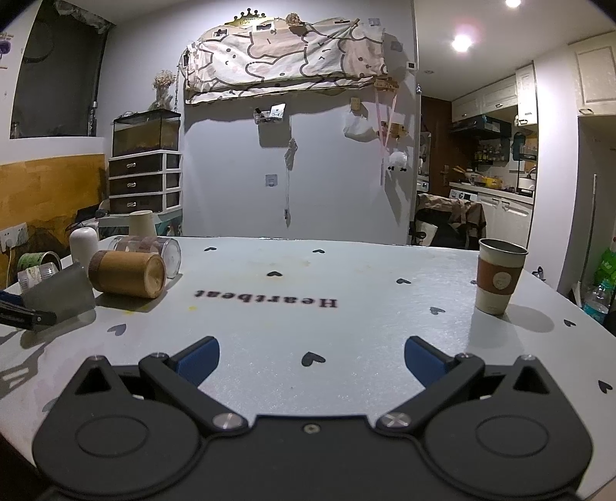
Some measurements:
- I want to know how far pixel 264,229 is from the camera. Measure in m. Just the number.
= 1.37
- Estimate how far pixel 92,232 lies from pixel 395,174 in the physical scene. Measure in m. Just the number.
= 1.20
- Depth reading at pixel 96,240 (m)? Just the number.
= 0.42
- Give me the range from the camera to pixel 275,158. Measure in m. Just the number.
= 1.26
